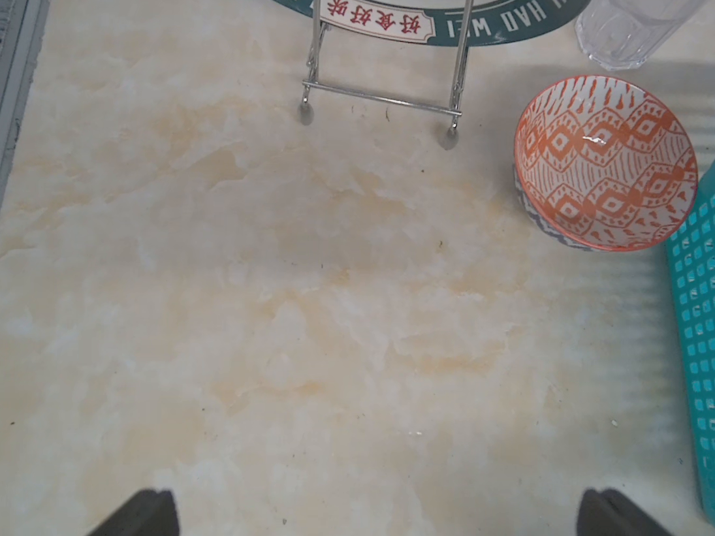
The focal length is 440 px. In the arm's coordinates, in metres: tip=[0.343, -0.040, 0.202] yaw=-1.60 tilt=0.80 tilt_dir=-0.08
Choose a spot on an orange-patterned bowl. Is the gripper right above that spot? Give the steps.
Orange-patterned bowl: pixel (604, 150)
Going straight down, the gripper lands at: (351, 443)
Offset right in the picture ≈ 0.183 m
Offset up in the picture ≈ 0.185 m
Picture right, in the arm's axes = (cos(yaw), sin(yaw)) = (cos(-1.60), sin(-1.60)) = (-0.029, -1.000)
Picture up, in the arm's axes = (-sin(yaw), cos(yaw)) = (1.000, -0.029)
Move = offset right × picture right + offset up × picture up = 0.183 × (-0.029, -1.000) + 0.185 × (1.000, -0.029) = (0.180, -0.188) m
Target = tip + move = (0.343, -0.040) + (0.180, -0.188) = (0.523, -0.228) m
Distance to move = √(0.180² + (-0.188)²) = 0.260 m
Lined up (within 0.02 m)? 0.260 ≥ 0.02, so no
